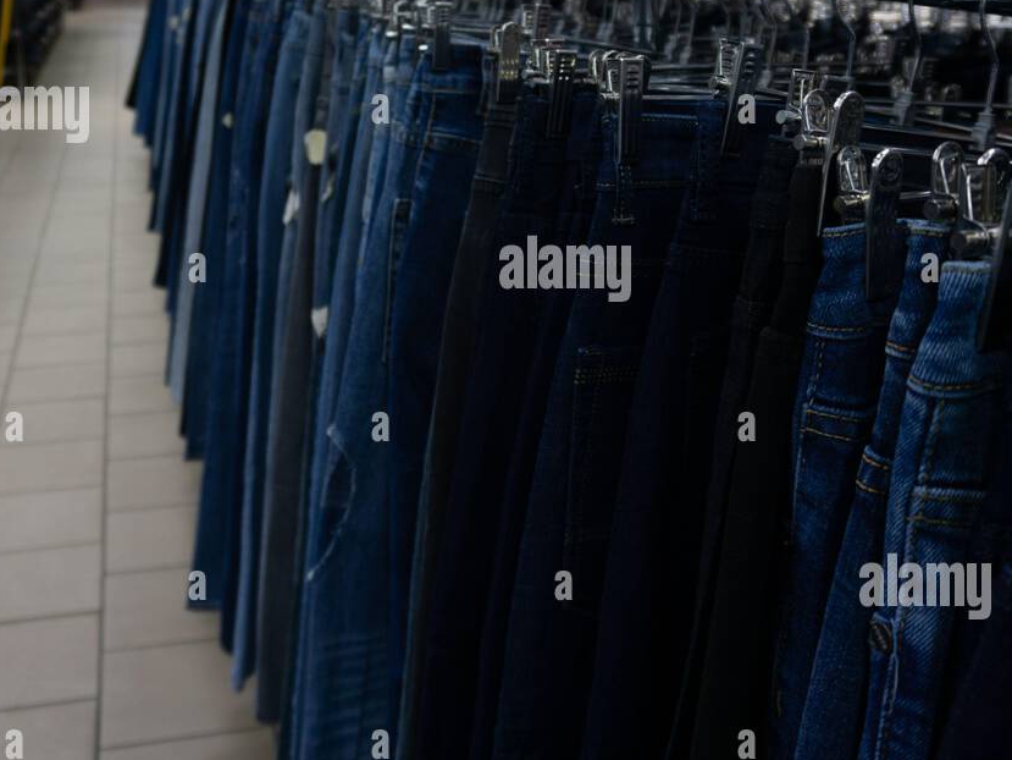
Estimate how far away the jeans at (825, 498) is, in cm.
86.7
